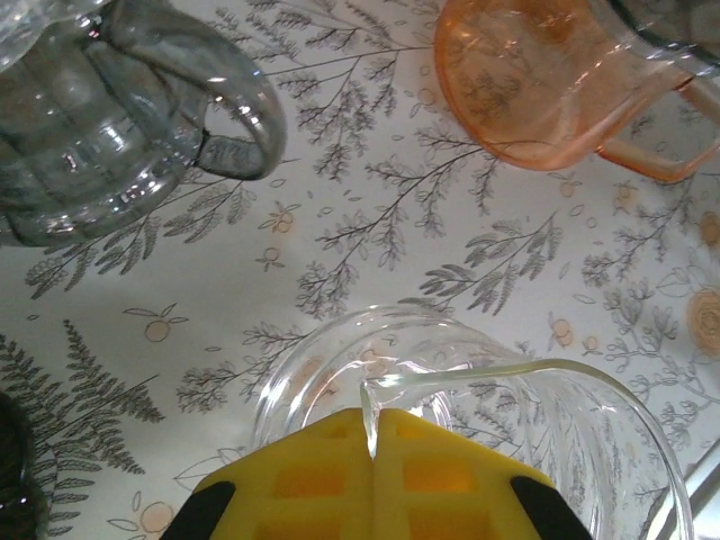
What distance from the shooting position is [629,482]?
8.52 inches

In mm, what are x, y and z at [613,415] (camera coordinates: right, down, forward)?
(126, 73, 220)

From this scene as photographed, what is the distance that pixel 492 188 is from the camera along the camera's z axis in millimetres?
218

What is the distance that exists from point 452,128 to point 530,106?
48 millimetres

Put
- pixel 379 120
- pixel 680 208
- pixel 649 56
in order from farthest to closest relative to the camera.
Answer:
pixel 680 208, pixel 379 120, pixel 649 56

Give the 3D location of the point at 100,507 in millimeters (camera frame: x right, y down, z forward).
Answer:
(-92, 83, 152)

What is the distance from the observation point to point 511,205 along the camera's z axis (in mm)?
220

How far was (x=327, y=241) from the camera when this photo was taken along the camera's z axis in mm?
189

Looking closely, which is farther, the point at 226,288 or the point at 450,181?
the point at 450,181

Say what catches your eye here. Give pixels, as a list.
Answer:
- clear glass vessel (540,378)

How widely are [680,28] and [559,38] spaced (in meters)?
0.12

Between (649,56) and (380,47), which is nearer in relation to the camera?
(649,56)

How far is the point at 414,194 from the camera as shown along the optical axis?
20.4 centimetres

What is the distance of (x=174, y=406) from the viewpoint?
0.16m

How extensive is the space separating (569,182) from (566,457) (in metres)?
0.14

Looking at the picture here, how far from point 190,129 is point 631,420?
24.4 centimetres

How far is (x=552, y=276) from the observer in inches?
8.74

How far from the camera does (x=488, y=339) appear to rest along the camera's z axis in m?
0.21
